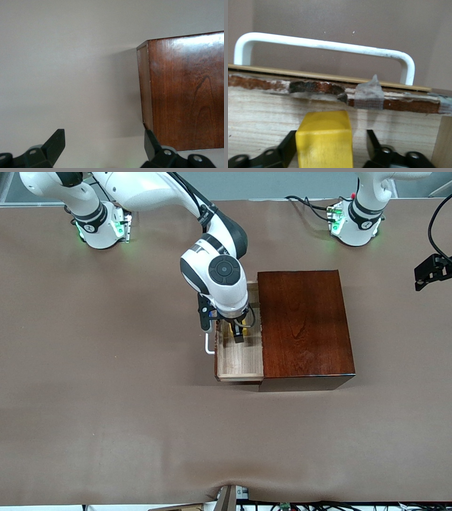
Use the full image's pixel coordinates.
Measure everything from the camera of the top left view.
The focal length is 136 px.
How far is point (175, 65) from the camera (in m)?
0.372
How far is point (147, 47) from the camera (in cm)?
36.8
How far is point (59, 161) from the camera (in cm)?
68.1
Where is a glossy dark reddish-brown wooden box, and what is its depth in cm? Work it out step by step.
Position in the image: (185, 91)
Endpoints: (180, 36), (188, 150)
Span in the image = √((188 − 180)² + (150 − 36)²) = 114 px
True span ≈ 33.9 cm
Depth = focal length × true span / span in the image = 136 × 33.9 / 114 = 40.4 cm
